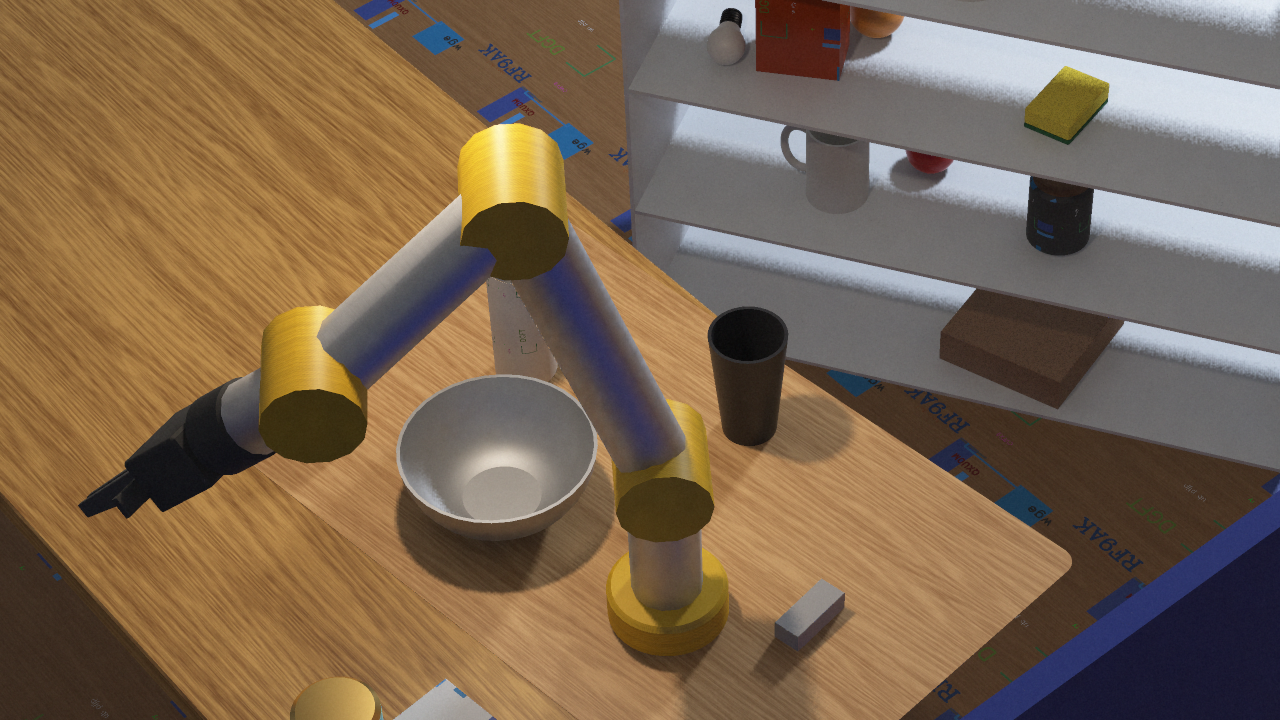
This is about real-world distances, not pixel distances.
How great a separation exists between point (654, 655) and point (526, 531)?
5.67 inches

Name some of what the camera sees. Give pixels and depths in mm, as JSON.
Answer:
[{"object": "block", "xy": [809, 614], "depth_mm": 2333}, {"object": "cup", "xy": [748, 372], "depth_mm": 2408}]

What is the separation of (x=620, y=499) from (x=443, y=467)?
29.5 centimetres

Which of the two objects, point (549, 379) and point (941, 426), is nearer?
point (549, 379)

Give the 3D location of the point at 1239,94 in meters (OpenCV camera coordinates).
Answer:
(0.683, -0.302, 3.410)

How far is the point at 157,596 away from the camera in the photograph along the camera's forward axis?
7.858 feet

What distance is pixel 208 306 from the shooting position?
2.625 metres

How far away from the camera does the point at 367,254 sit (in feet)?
8.738

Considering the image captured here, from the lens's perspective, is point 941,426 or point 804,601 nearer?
point 804,601

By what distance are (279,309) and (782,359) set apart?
1.562ft

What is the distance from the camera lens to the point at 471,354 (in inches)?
101.20

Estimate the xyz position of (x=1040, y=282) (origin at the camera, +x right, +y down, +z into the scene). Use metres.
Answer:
(0.466, -0.090, 3.483)

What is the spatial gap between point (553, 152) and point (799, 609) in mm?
482

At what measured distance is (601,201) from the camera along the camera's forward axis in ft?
12.791

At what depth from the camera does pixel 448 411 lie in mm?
2465

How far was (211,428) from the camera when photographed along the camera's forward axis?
207.3 cm

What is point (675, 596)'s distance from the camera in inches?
90.85
